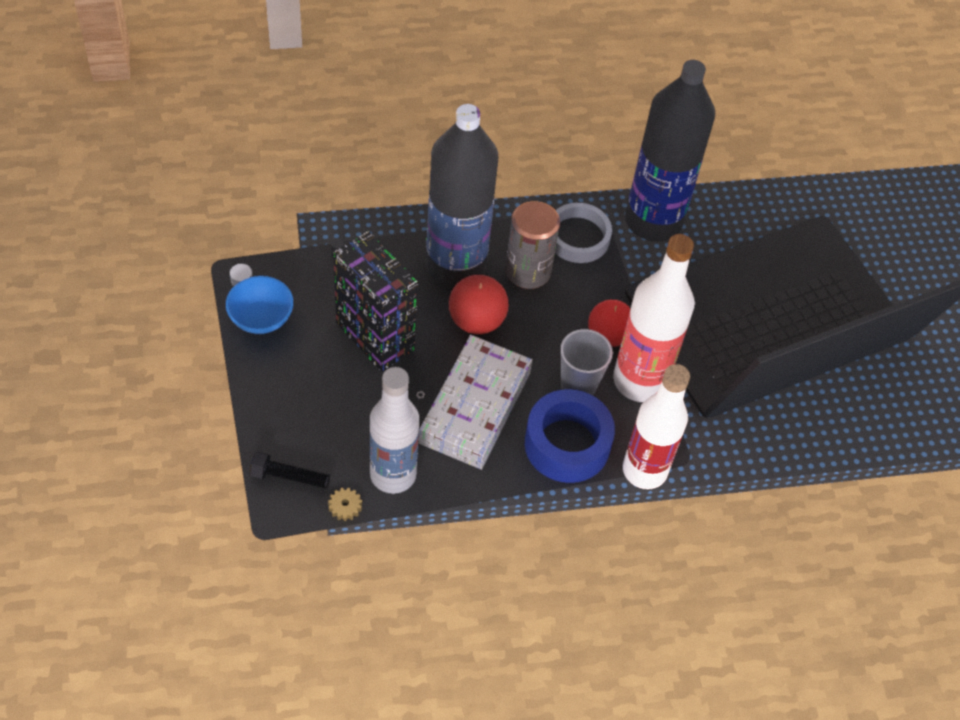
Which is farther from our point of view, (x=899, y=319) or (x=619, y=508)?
(x=619, y=508)

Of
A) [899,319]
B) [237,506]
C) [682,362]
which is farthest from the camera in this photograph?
[237,506]

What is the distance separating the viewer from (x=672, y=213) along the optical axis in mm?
2003

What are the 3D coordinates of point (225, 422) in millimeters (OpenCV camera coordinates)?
(-484, 119, 2663)

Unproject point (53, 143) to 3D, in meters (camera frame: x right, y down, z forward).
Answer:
(-0.918, -0.466, 3.010)

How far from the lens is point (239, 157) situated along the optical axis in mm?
3022

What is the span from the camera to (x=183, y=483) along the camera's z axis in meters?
2.587

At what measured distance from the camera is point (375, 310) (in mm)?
1796

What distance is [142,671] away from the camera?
2388 mm

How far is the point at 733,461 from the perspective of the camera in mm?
1860

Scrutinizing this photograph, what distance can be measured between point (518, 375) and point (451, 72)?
4.915ft

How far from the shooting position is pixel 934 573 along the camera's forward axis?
258.4 cm

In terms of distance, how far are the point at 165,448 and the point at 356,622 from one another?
19.81 inches

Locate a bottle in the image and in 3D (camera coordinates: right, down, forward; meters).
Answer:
[656,324], at (0.221, -0.044, 1.749)

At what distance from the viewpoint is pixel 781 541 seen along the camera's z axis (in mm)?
2600

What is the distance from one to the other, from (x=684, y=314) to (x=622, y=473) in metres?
0.236

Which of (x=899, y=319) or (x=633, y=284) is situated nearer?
(x=899, y=319)

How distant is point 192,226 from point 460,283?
45.88 inches
